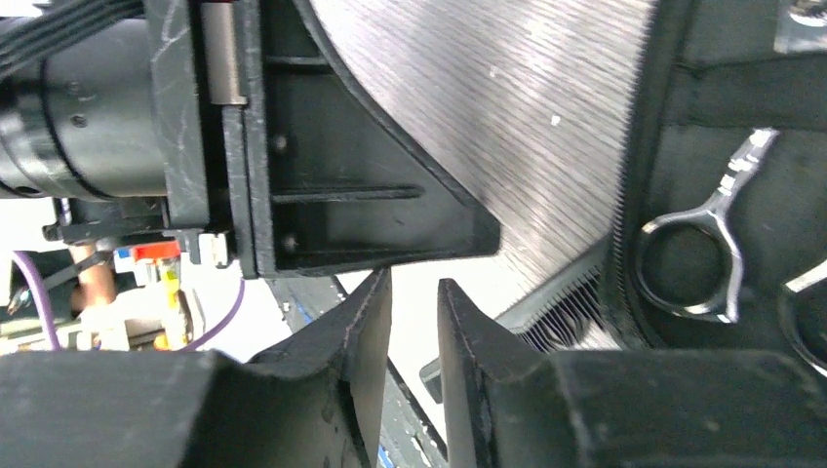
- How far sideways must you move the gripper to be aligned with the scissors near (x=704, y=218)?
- 3.0in to the right
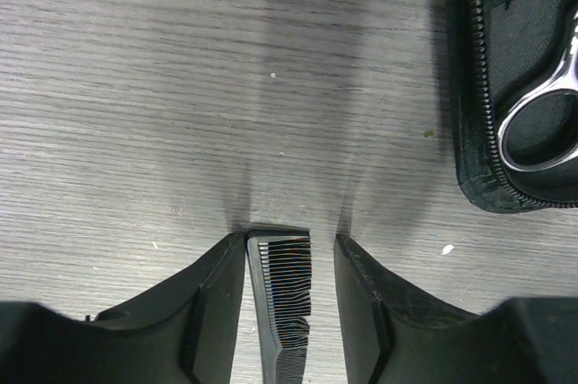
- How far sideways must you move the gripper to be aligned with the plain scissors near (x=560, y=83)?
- 2.6in to the right
